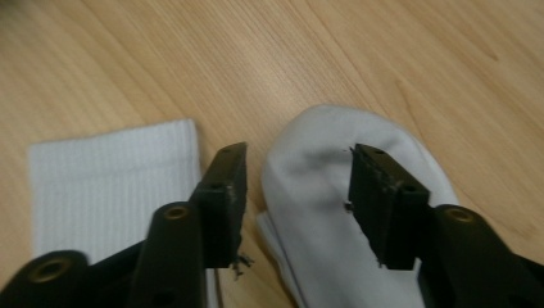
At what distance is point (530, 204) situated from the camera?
136 mm

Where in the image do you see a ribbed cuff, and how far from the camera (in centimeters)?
[109,186], 12.1 centimeters

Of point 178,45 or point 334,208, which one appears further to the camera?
point 178,45

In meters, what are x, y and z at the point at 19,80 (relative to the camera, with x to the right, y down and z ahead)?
(-0.121, -0.035, 0.133)

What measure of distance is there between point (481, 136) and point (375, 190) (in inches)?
4.13

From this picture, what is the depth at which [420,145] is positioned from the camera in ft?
0.411

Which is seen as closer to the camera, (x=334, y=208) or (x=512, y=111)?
(x=334, y=208)

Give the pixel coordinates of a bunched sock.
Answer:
(321,193)

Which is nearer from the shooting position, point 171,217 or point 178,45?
point 171,217

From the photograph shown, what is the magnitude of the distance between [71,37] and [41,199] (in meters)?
0.081

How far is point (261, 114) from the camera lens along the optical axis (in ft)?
0.452

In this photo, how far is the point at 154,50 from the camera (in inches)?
5.59

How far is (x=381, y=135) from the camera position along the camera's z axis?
114mm

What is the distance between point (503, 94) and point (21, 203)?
243 mm

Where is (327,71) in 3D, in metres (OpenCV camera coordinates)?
(0.029, -0.043, 0.146)

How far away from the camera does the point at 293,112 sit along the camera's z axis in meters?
0.139

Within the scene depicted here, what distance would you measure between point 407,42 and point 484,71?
45mm

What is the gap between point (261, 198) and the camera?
12.7 centimetres

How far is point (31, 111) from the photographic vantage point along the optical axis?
0.130 meters
